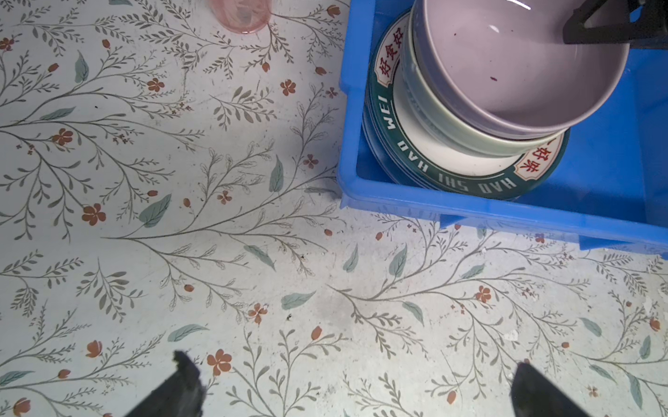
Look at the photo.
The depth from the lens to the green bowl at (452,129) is 224 mm.
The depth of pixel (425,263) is 306 mm.
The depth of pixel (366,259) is 303 mm.
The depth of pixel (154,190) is 301 mm.
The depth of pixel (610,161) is 339 mm.
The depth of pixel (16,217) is 288 mm.
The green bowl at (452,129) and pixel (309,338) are 202 mm apart.
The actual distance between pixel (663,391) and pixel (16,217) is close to 616 mm.
